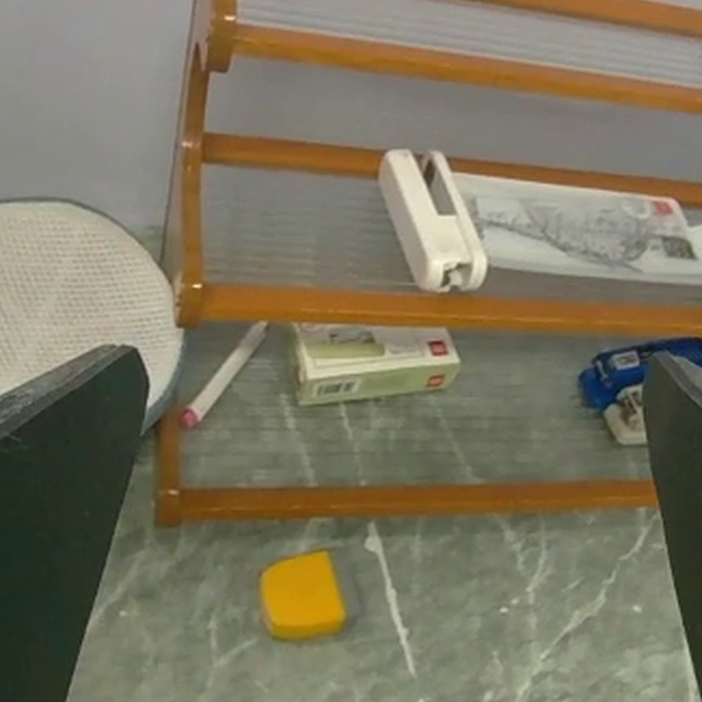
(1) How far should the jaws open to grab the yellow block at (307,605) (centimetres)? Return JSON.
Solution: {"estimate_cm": 4.6}
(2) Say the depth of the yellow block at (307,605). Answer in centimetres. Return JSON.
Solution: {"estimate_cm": 52.8}
